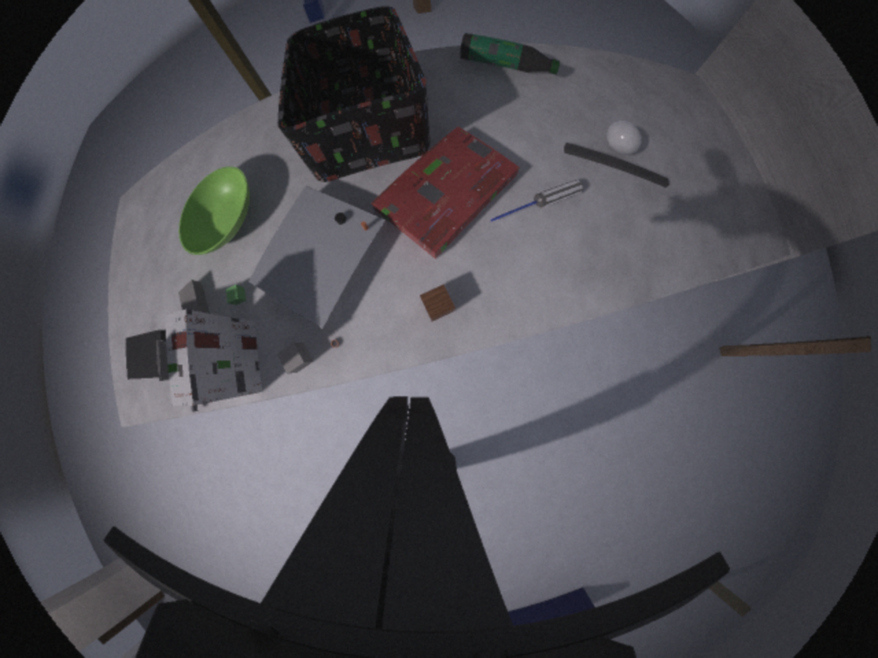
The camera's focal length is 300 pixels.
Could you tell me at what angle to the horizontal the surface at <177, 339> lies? 0 degrees.
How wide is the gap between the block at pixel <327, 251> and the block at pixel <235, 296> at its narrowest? 3cm.
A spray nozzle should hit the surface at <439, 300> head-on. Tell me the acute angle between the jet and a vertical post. 0 degrees.
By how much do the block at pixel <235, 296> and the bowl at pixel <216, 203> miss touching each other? 6cm.
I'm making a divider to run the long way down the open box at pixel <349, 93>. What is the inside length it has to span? 26cm.
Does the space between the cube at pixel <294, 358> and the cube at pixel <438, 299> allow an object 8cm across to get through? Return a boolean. True
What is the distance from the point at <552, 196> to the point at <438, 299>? 20cm.
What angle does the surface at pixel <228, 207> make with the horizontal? 1 degree.
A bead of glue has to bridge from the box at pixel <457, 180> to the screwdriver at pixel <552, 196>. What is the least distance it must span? 2cm.
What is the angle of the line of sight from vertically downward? 4 degrees.
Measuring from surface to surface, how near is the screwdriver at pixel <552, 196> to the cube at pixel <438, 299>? 10cm.
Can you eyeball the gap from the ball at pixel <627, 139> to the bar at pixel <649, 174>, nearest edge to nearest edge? 1cm.
